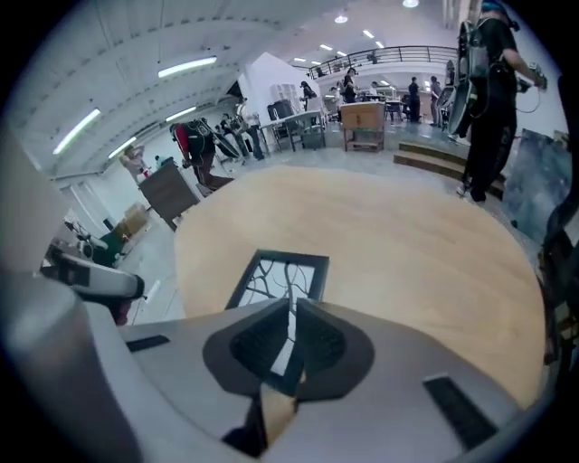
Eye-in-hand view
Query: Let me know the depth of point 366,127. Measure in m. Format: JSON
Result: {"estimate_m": 1.5}
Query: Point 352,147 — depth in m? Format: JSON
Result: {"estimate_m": 1.9}
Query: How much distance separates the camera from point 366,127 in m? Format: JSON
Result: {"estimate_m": 1.5}
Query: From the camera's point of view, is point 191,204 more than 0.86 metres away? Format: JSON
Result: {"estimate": true}
